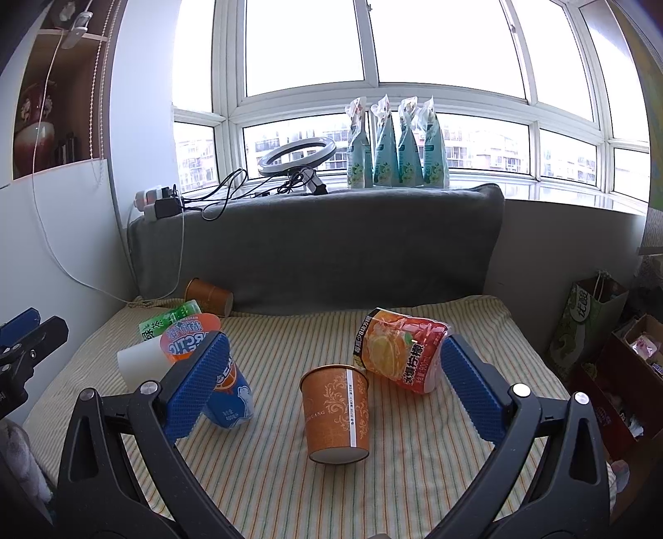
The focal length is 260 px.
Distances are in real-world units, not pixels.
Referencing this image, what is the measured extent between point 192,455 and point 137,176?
71.1 centimetres

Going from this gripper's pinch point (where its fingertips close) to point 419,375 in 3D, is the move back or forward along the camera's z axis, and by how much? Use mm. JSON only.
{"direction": "forward", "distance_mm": 94}

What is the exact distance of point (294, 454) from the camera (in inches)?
7.72

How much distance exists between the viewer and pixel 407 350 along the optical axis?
23.7 cm

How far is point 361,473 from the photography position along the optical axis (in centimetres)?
17.1

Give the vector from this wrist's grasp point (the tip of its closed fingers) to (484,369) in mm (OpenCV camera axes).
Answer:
(52, 1, -56)

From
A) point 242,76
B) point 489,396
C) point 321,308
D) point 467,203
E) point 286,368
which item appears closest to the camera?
point 489,396

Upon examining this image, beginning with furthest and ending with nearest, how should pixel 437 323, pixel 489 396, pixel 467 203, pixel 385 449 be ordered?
pixel 467 203, pixel 437 323, pixel 385 449, pixel 489 396

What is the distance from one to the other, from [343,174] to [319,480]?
3.569ft

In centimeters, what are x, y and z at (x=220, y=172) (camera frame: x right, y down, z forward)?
(-55.4, -44.3, 111.3)

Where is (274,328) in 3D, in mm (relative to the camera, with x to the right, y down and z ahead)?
(-96, 109, 406)

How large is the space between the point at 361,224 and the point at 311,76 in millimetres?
996

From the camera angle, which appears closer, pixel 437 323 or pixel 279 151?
pixel 437 323

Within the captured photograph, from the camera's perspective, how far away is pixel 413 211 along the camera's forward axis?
41.6cm

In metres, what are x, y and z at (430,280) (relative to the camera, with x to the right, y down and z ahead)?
(0.182, 0.033, 0.455)

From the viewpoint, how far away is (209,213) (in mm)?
445

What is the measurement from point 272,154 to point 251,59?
2.378ft

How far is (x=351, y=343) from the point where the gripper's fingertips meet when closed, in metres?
0.24

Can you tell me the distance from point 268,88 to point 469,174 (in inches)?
41.75

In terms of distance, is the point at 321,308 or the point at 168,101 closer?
the point at 321,308

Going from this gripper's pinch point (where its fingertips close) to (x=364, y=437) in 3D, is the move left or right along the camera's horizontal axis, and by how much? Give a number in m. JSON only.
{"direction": "right", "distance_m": 0.025}

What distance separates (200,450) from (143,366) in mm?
131

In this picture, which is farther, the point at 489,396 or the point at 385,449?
the point at 385,449

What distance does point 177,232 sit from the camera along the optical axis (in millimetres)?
465

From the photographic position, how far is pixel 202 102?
92.1 cm

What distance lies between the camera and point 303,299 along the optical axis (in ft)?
1.59

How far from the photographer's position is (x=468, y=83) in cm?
90.9
